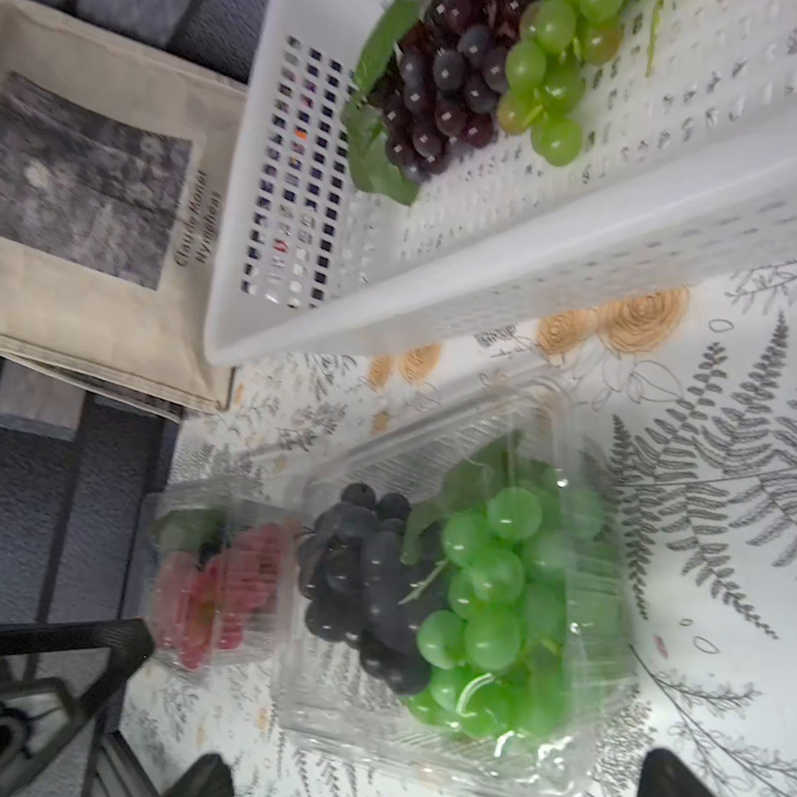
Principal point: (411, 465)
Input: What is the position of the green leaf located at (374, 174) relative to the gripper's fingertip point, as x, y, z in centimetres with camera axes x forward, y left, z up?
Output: (26.4, 3.5, 23.1)
